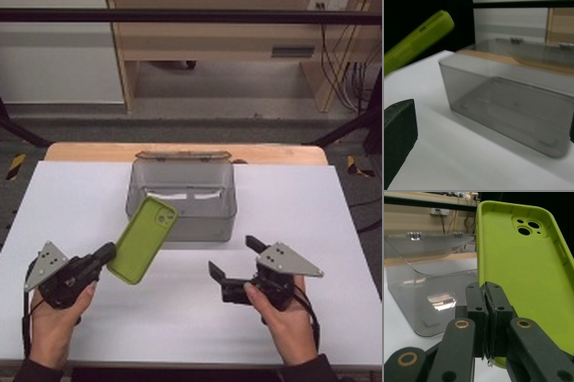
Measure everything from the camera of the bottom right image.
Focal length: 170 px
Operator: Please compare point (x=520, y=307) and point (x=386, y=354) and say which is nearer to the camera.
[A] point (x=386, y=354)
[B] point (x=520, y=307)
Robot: B
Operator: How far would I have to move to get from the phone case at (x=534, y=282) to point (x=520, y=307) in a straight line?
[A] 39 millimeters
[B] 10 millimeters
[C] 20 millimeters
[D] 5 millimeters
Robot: A
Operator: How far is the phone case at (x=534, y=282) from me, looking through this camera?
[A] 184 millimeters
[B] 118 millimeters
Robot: A
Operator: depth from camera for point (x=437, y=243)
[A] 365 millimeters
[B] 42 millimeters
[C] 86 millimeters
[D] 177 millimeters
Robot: A
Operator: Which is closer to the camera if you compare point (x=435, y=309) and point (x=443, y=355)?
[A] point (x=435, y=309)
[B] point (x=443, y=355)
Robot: B
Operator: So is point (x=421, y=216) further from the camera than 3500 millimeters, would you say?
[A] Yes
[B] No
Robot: B
